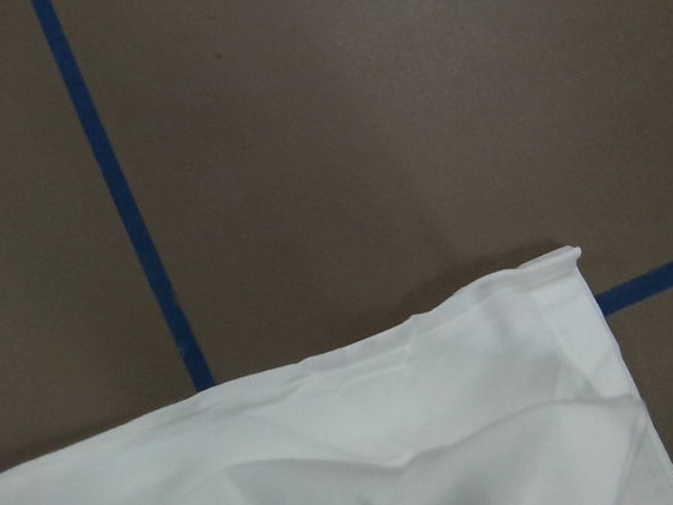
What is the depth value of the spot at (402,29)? About 10.4 inches from the camera.
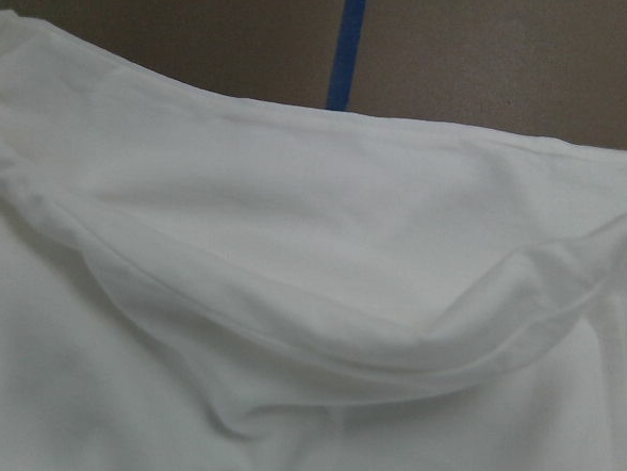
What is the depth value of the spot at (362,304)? About 7.8 inches from the camera.
